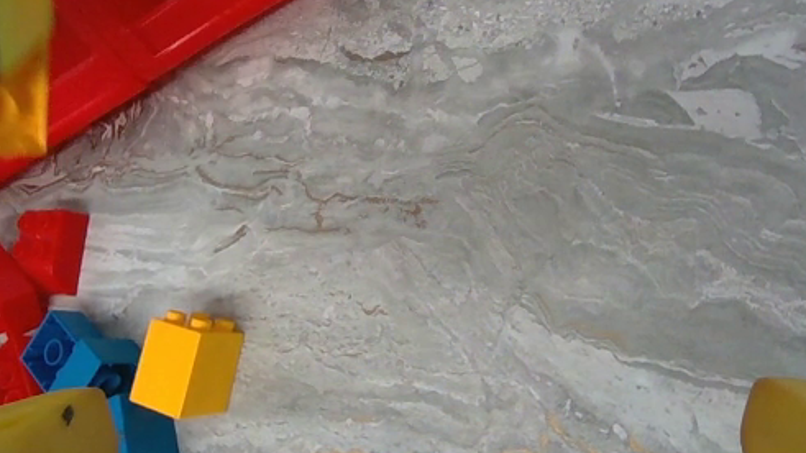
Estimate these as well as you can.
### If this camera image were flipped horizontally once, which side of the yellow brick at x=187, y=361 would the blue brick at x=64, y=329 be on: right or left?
right

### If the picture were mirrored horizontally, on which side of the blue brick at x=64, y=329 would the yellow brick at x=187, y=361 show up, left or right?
left

